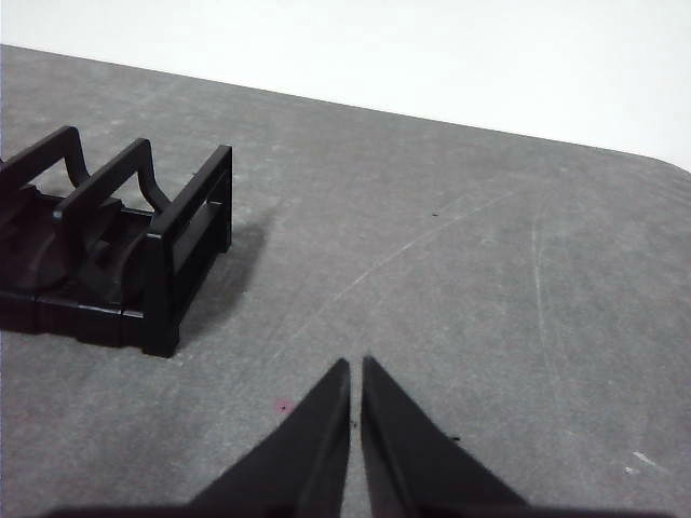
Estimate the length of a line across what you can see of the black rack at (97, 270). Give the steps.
Actual size ≈ 11.1 cm
Edges: (97, 343), (121, 153)
Size in the image = √((121 − 97)² + (343 − 153)²) = 192 px
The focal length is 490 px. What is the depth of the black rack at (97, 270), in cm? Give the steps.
Depth = focal length × actual size / size in the image = 490 × 11.1 / 192 = 28.3 cm
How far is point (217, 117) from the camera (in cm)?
58.0
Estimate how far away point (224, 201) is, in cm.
33.5
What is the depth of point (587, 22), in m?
0.61
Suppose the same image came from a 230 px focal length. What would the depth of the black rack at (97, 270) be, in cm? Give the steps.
Depth = focal length × actual size / size in the image = 230 × 11.1 / 192 = 13.3 cm
